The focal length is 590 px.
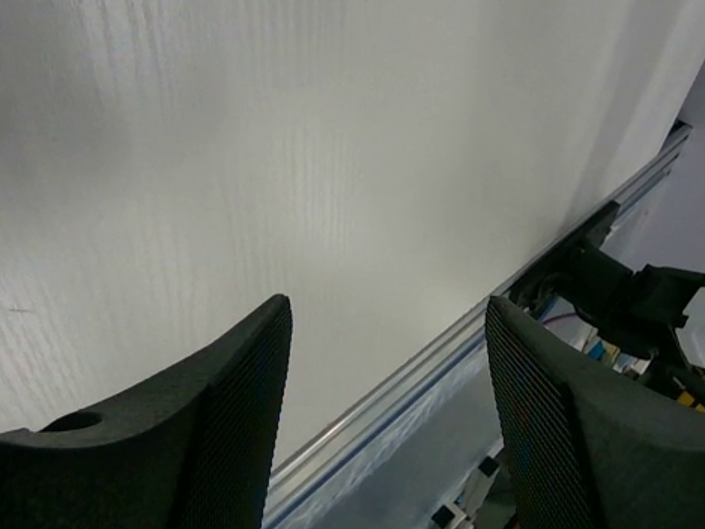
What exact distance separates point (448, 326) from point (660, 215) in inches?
21.18

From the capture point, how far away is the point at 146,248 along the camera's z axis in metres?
0.201

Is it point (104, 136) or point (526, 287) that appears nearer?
point (104, 136)

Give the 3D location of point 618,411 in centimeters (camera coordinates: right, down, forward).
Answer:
(3.5, 1.9, 7.5)

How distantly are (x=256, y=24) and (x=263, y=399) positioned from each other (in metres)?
0.117

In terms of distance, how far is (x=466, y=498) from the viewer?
96.7 cm

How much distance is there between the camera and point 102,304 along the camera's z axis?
0.202m

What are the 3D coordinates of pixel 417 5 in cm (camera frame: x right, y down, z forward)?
(2.5, -10.2, 22.5)

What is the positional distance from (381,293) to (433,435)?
1.060 ft

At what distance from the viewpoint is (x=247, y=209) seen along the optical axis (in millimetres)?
225

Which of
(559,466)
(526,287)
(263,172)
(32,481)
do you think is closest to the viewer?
(32,481)

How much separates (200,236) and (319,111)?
2.49 inches

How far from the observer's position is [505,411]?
0.414 ft

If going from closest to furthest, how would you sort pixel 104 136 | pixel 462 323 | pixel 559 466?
pixel 559 466
pixel 104 136
pixel 462 323

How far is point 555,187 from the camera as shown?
0.470 metres

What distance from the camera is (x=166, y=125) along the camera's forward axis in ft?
0.585

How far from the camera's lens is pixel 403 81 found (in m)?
0.248

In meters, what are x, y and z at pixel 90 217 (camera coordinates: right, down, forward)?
(-0.076, -0.014, 0.179)

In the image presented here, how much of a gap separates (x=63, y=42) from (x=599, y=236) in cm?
60.3

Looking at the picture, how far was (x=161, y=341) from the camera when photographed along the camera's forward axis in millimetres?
233

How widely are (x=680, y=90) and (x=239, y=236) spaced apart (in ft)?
1.847

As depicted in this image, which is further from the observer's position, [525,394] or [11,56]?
[11,56]

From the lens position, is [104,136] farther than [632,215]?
No
